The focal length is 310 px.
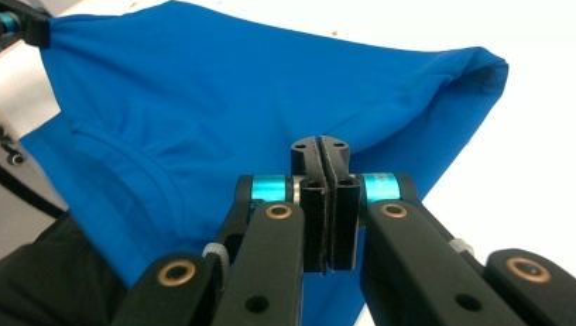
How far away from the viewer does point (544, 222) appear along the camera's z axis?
14.1cm

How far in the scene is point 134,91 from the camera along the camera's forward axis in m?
0.23

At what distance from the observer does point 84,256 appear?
386 millimetres

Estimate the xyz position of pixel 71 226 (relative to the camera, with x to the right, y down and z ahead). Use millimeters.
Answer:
(-300, 88, 419)

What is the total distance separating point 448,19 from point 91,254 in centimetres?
46.8

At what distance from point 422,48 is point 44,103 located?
0.39 meters

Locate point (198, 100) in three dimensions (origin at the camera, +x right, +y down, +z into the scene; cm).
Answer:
(-6.7, -4.7, 23.0)

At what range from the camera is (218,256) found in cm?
6.5

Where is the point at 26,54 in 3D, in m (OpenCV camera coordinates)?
(-0.385, -0.160, 0.446)

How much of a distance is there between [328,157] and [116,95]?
200mm

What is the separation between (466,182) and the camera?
16.3 cm

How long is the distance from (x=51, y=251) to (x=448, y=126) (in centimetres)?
46.8

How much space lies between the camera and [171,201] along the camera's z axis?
0.569 feet

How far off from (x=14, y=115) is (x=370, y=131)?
15.41 inches

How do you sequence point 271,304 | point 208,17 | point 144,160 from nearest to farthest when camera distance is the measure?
point 271,304 → point 144,160 → point 208,17

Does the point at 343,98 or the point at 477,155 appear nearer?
the point at 477,155

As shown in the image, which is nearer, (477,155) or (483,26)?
(477,155)

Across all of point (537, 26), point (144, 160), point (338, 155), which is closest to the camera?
point (338, 155)

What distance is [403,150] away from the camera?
18.4 centimetres

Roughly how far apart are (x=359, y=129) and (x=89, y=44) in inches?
8.90

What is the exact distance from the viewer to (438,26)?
24.4 cm

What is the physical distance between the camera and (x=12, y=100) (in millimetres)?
364
